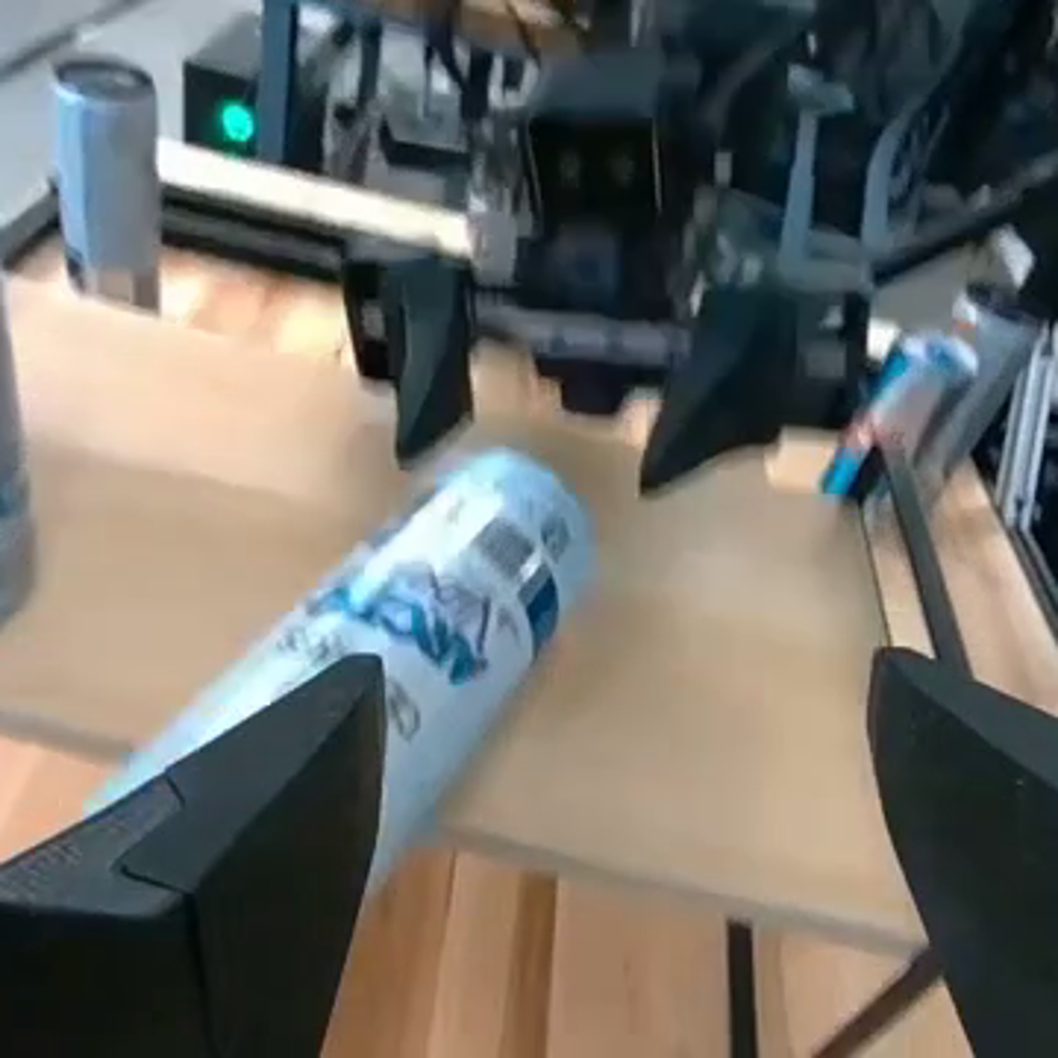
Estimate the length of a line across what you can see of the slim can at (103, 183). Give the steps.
Actual size ≈ 5.6 cm
Edge pixels: (60, 185), (160, 182)
Size in pixels = √((160 − 60)² + (185 − 182)²) = 100 px
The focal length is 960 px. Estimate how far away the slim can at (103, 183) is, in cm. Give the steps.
Depth = focal length × actual size / size in pixels = 960 × 5.6 / 100 = 53.8 cm
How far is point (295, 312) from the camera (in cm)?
69.7
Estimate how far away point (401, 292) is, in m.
0.326
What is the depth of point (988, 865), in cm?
8.1
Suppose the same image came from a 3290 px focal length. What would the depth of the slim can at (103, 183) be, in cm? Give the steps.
Depth = focal length × actual size / size in pixels = 3290 × 5.6 / 100 = 184.2 cm
